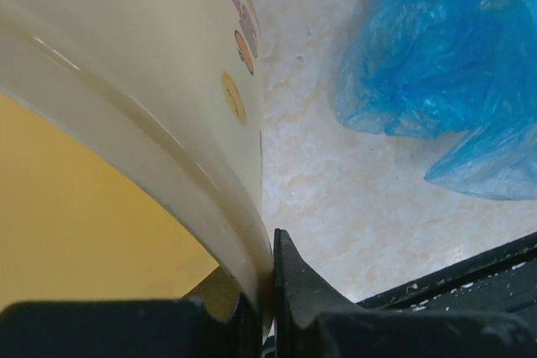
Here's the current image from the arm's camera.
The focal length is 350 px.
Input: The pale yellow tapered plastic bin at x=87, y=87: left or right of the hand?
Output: left
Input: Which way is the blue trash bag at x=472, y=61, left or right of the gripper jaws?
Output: right
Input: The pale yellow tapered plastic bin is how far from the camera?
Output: 60 millimeters
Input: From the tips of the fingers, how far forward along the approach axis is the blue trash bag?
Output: 192 millimeters
